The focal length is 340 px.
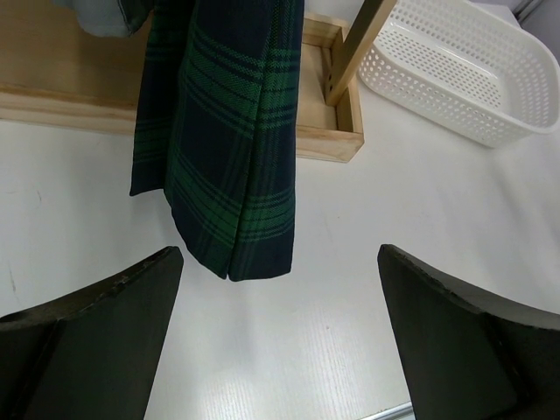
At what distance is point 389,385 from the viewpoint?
15.42 inches

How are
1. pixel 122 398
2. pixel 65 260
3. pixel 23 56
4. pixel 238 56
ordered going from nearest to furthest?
pixel 122 398 → pixel 238 56 → pixel 65 260 → pixel 23 56

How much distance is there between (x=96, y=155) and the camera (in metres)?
0.412

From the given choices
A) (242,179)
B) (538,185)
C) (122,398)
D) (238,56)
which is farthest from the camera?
(538,185)

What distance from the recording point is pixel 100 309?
8.5 centimetres

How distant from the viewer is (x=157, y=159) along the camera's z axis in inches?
10.48

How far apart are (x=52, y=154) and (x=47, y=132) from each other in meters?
0.032

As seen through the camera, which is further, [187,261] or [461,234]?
[461,234]

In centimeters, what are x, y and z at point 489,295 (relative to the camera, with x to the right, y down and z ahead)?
(5.6, 2.3, 9.1)

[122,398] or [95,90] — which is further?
[95,90]

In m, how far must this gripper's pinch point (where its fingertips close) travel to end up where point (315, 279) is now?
0.281

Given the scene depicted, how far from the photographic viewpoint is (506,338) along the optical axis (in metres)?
0.065

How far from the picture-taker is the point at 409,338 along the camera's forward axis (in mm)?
115

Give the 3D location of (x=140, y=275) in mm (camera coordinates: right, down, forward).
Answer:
(-46, 21, 110)

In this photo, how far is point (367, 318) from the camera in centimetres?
41.6

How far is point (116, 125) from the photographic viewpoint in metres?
0.418

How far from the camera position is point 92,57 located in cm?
46.0

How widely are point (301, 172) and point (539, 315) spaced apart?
41.0cm

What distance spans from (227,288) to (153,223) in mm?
114

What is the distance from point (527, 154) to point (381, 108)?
11.53 inches

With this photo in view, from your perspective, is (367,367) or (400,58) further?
(400,58)

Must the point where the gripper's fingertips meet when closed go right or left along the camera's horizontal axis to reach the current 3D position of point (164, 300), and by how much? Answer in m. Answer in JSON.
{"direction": "left", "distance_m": 0.043}

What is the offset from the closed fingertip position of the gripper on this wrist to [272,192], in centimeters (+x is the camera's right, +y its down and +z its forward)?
(-0.4, -2.9, 6.7)

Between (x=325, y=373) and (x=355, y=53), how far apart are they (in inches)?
15.71

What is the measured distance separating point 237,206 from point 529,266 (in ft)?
1.677

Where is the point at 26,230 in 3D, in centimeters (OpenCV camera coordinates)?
(-27.1, 2.2, 35.9)

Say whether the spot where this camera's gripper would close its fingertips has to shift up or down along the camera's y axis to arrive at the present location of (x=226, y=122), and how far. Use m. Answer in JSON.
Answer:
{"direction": "up", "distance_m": 0.066}
